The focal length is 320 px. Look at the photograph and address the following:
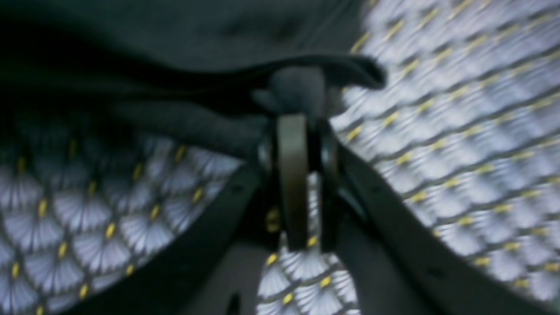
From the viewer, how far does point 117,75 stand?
191 mm

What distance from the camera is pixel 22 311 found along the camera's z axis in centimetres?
20.4

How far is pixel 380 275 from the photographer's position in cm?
6.9

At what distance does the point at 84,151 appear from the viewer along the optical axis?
0.678 feet

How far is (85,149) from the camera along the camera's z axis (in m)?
0.207

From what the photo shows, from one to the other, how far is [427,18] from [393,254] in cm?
21.2

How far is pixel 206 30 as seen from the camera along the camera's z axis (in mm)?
199

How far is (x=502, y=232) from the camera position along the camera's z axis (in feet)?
0.711

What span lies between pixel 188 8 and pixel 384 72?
131mm

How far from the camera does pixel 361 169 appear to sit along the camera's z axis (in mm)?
90

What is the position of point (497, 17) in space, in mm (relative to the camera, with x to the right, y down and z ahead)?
(159, -103, 220)

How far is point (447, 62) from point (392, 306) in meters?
0.205

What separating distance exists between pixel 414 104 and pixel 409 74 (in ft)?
0.070

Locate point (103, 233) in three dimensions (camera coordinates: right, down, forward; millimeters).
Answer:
(-108, 47, 206)

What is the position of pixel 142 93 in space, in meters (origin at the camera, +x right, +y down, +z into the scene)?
(-0.078, -0.037, 0.191)

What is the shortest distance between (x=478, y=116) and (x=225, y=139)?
0.176m

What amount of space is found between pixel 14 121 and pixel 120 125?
0.061 metres

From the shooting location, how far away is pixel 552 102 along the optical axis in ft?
0.720
